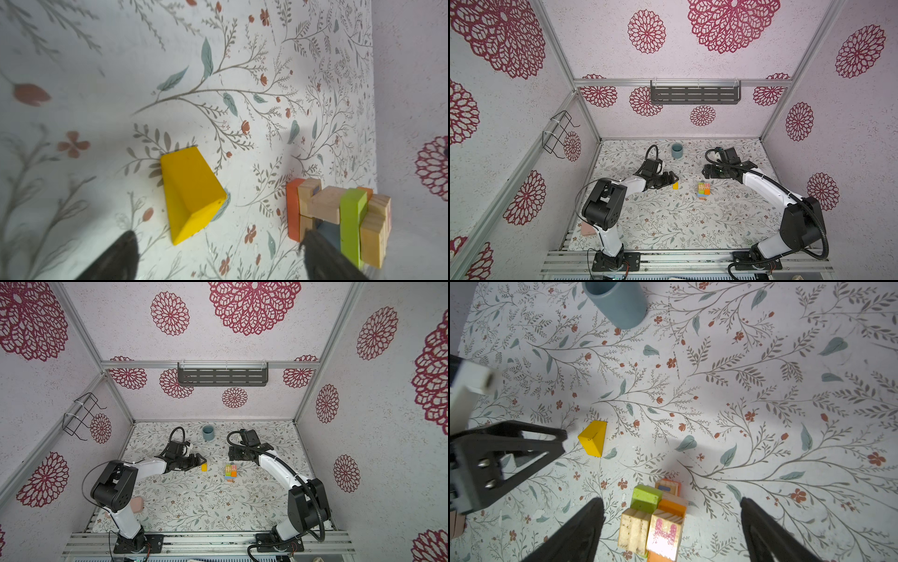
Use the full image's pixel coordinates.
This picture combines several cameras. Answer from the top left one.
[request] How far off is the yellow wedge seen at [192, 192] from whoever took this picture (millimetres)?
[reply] About 122 millimetres from the camera.
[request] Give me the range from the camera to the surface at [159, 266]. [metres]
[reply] It's 0.135 metres away.
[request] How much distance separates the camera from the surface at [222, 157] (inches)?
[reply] 6.6 inches.
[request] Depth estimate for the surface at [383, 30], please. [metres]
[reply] The camera is 0.550 metres from the surface at [383, 30].
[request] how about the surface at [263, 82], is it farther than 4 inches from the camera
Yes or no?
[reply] Yes.
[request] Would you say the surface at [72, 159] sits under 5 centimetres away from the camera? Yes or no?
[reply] No.
